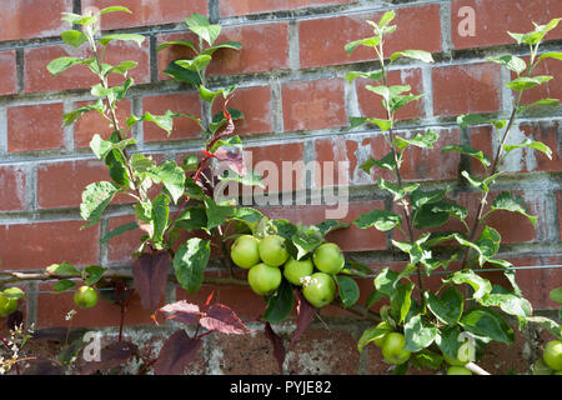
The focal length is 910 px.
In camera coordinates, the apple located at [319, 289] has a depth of 1.27 meters.
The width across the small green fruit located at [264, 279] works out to 0.05 meters.
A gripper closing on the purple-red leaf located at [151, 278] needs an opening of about 0.05 meters.
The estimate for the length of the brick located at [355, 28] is 0.23 meters.
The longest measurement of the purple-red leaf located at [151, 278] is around 0.08 meters.
